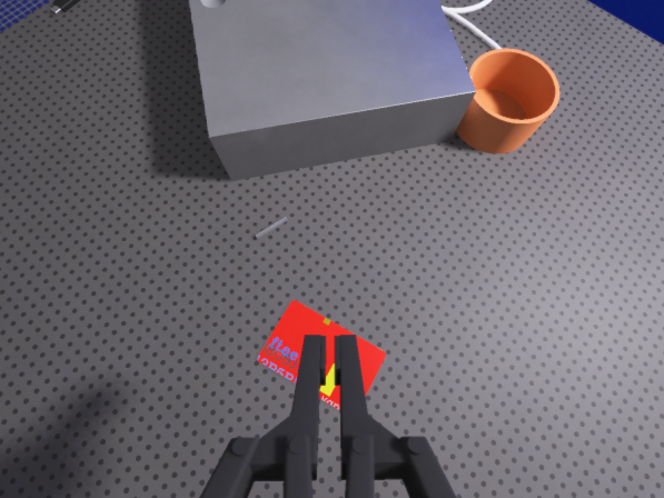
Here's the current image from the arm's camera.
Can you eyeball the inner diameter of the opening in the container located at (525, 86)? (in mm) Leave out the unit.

71

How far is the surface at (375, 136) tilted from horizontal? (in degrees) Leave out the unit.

90

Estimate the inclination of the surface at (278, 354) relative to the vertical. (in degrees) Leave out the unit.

90

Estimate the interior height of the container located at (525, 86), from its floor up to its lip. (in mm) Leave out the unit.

44

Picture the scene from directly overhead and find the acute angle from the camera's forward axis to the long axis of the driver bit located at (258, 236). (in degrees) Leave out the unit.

54

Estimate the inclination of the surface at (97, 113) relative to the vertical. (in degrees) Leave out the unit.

90

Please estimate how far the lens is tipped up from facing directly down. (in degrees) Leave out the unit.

18

